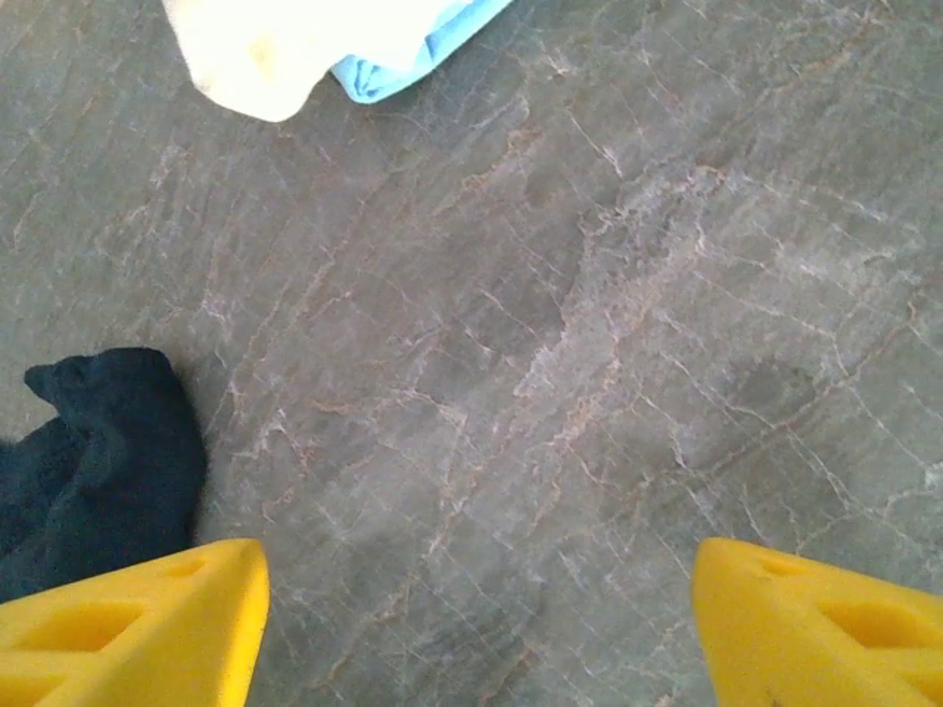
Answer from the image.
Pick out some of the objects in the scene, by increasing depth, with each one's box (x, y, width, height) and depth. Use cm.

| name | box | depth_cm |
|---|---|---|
| white cloth | [162, 0, 293, 122] | 18.7 |
| light blue cloth | [332, 0, 181, 105] | 20.5 |
| dark navy cloth | [0, 349, 208, 252] | 25.0 |

